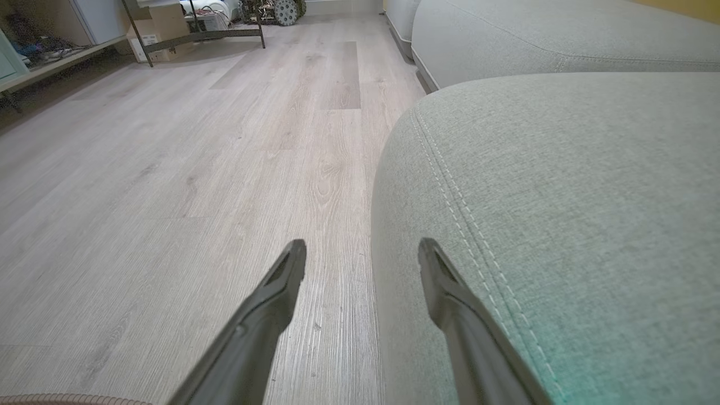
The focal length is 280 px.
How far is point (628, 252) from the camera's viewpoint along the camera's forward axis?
0.127 meters

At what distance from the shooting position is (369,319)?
483 millimetres

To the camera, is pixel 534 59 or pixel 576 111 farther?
pixel 534 59

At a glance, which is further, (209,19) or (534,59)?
(209,19)

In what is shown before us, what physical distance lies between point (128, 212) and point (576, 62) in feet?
3.330

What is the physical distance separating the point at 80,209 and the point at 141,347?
0.524 meters

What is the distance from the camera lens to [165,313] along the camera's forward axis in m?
0.503

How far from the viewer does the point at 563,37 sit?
1.564 feet

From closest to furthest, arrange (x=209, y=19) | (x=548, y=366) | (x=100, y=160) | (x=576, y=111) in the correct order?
(x=548, y=366) < (x=576, y=111) < (x=100, y=160) < (x=209, y=19)

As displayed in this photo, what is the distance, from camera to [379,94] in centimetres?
125.2

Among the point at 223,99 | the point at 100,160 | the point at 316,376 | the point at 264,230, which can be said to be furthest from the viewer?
the point at 223,99

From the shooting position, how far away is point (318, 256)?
0.590 m

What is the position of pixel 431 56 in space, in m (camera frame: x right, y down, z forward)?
(0.267, -0.544, 1.039)

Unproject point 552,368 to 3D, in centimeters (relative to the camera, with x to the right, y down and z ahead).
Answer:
(7.7, 6.6, 11.1)

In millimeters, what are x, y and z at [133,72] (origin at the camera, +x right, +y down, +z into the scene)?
(-1408, -814, 1703)

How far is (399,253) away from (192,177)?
81.7 cm

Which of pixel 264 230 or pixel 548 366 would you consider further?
pixel 264 230

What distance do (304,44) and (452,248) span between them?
2.263m

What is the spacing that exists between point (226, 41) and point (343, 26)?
100.5cm

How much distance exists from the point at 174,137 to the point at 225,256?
0.675m

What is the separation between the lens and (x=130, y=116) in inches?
46.38

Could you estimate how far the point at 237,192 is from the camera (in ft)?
2.505

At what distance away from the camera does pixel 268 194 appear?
748mm
